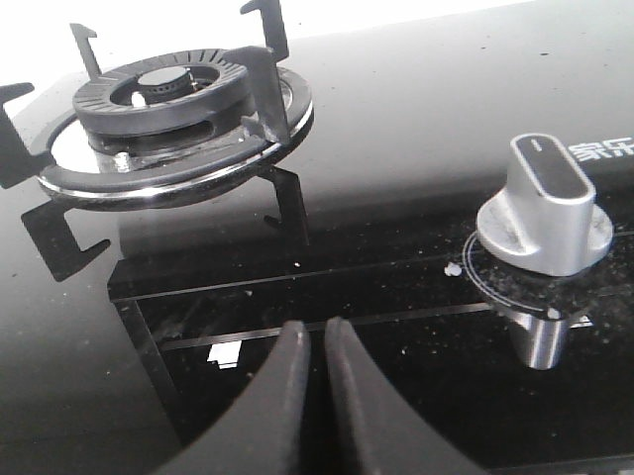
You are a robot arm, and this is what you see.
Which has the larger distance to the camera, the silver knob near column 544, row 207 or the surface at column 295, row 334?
The silver knob near column 544, row 207

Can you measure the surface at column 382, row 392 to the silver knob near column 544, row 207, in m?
Approximately 0.094 metres

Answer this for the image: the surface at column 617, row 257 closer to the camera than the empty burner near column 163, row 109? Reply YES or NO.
YES

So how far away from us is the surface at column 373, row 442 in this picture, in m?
Approximately 0.068 metres

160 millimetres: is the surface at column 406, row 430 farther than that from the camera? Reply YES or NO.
NO

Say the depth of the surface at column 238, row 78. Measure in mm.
Approximately 303 millimetres

